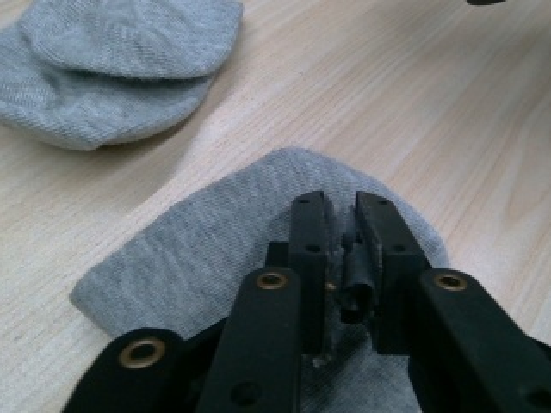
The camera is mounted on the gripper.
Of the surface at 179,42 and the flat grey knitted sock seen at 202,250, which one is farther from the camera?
the surface at 179,42

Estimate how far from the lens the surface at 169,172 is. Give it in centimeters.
12.8 cm

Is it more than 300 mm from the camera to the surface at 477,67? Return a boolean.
false

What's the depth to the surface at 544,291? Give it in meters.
0.115 m

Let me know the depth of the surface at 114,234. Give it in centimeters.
11.7 cm

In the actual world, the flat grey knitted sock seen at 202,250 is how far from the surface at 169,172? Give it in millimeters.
42 mm

